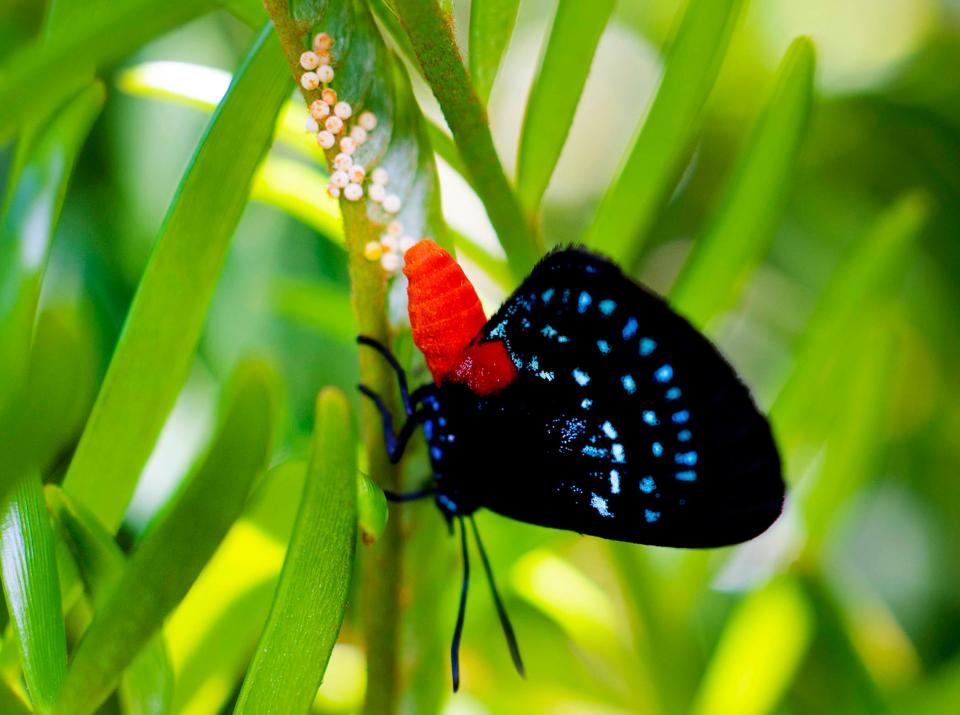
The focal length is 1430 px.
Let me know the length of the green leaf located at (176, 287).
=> About 32 mm
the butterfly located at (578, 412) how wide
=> About 28 mm
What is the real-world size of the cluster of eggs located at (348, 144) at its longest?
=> About 15 mm
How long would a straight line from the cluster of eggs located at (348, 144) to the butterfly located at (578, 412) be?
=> About 22 mm
